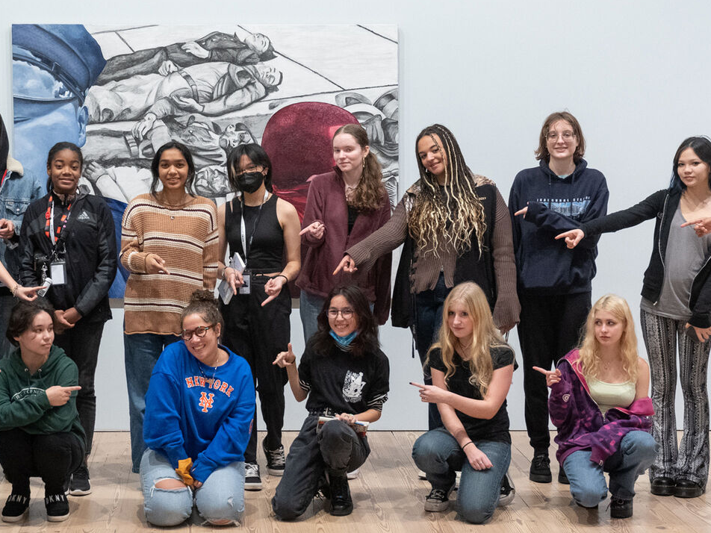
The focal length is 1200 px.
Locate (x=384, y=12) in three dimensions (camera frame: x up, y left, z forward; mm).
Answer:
(1334, -150, 6309)

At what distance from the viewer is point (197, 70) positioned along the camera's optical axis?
20.3 feet

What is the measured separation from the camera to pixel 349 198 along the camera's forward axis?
5.38m

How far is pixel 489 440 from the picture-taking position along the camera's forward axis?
4.87m

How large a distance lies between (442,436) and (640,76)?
2.60 m

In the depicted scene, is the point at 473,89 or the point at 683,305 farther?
the point at 473,89

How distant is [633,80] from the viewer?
21.3 feet

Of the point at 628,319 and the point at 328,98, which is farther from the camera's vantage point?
the point at 328,98

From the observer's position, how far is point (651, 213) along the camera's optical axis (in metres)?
5.24

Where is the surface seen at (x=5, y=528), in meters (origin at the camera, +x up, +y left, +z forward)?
(-0.98, 1.30, 4.43)

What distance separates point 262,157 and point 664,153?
7.85 ft

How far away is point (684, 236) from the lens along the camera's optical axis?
5.08 metres

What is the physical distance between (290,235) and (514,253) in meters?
0.99

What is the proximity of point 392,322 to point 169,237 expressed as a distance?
3.72ft

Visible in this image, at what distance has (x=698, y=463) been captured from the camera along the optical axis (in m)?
5.21

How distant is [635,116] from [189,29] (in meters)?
2.39

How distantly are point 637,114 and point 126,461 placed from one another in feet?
10.5

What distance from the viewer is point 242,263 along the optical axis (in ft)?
17.2

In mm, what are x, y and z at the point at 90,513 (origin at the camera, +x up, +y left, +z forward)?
(-971, 1037, 4686)

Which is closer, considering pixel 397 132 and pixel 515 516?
pixel 515 516

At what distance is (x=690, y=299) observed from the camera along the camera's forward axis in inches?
201
